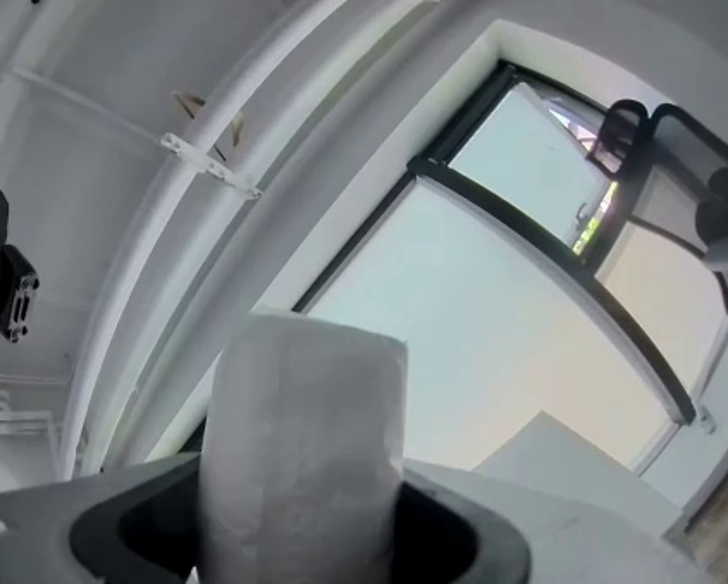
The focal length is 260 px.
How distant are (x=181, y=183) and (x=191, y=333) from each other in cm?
82.1

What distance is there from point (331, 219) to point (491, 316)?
30.70 inches

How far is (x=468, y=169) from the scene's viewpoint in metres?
1.309

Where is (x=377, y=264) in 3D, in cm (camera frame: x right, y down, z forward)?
(7.0, -13.6, 132.0)

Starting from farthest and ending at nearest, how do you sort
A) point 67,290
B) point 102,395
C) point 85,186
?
point 67,290 → point 85,186 → point 102,395

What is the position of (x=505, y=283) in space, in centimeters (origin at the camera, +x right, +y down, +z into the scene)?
(60.2, -4.5, 110.4)

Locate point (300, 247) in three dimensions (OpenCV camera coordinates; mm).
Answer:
(-257, -190, 1057)

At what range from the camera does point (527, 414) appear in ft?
3.114

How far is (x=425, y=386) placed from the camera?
1106 millimetres

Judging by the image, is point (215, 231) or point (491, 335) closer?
point (215, 231)

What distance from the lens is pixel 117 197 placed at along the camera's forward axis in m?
1.278

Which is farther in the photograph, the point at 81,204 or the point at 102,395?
the point at 81,204

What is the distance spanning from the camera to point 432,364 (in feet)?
3.685

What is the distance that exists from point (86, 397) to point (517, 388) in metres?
1.993

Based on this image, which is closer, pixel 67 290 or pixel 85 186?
pixel 85 186

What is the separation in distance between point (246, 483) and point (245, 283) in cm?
116.8

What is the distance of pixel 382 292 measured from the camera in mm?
1276

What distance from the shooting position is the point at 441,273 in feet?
3.955

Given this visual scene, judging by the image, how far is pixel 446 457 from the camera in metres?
0.997

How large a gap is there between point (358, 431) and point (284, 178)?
1.178m

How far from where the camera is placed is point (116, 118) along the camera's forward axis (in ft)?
3.252

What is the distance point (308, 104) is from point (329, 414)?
111.9 cm

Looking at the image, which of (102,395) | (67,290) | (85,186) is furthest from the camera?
(67,290)
